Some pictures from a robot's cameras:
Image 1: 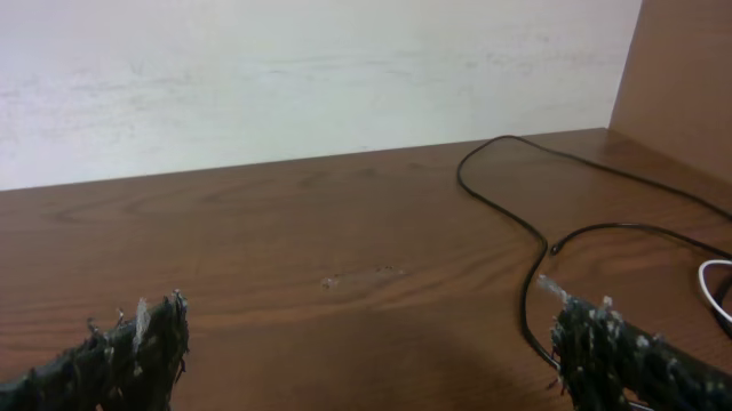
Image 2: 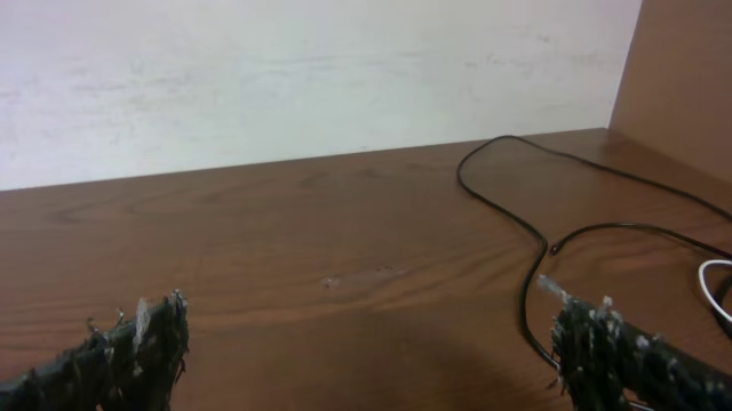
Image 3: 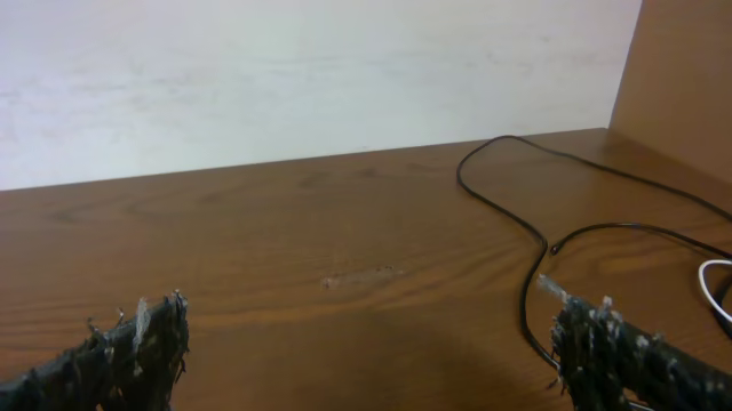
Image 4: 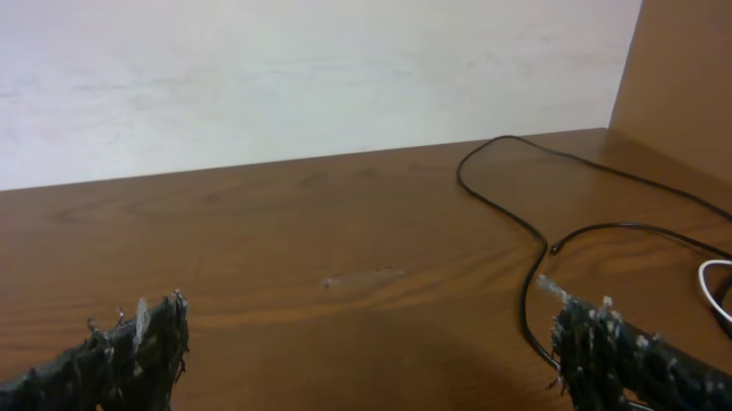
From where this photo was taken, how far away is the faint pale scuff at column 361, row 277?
Maybe 36.4 cm.

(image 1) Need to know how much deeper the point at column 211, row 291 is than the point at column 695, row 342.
Around 7.5 cm, I think.

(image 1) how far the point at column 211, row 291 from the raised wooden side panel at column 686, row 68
Looks like 68.7 cm.

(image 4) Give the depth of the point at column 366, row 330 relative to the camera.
Roughly 30.8 cm from the viewpoint.

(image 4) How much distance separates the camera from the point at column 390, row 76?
It's 57.7 cm away.

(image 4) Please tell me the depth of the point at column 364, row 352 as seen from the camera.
The camera is 29.0 cm from the point at column 364, row 352.

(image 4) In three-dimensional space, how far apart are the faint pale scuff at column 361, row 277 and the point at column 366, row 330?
That's roughly 6.5 cm.

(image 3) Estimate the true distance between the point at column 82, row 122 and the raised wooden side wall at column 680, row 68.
~87.6 cm

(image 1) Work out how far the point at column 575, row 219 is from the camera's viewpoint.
Close to 42.9 cm.

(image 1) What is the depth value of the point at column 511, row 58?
Its depth is about 59.1 cm.

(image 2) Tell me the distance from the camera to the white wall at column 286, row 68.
54.9 cm.

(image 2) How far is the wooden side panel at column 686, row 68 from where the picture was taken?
It's about 52.3 cm away.

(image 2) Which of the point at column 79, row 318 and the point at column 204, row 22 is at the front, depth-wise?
The point at column 79, row 318 is nearer the lens.

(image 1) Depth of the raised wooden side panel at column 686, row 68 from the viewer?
The camera is 52.2 cm from the raised wooden side panel at column 686, row 68.

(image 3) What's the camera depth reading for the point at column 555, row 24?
Estimated at 57.5 cm.

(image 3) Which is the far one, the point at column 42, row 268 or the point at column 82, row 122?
The point at column 82, row 122 is further.

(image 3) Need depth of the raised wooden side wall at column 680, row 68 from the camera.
I'd estimate 53.0 cm.

